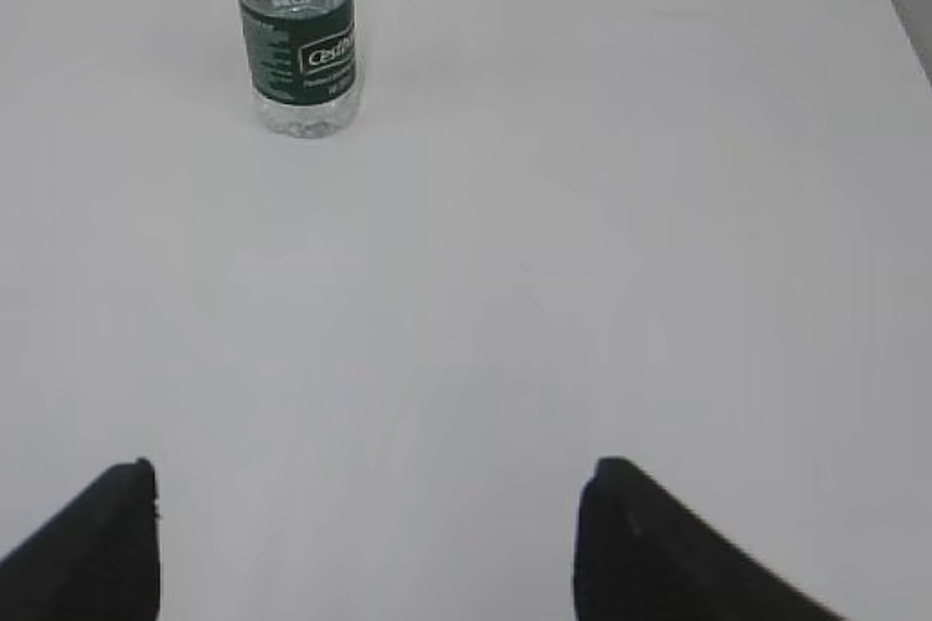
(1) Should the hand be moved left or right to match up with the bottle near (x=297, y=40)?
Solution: The answer is left.
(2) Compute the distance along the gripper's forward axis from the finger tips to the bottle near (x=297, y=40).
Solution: About 36.3 cm.
